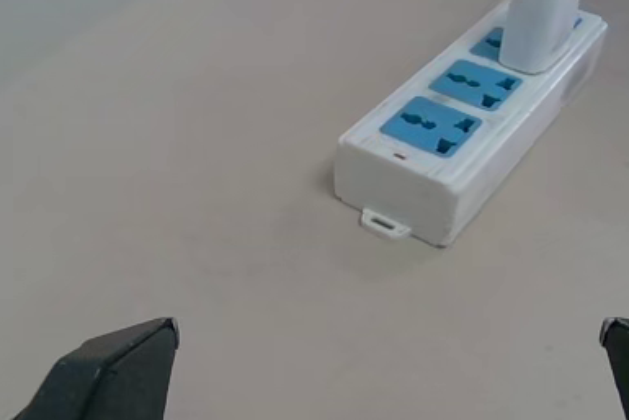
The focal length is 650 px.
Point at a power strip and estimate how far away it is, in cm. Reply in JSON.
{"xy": [422, 160], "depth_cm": 24.9}
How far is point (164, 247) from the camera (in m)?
0.270
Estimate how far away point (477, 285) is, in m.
0.256
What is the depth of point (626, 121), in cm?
32.8
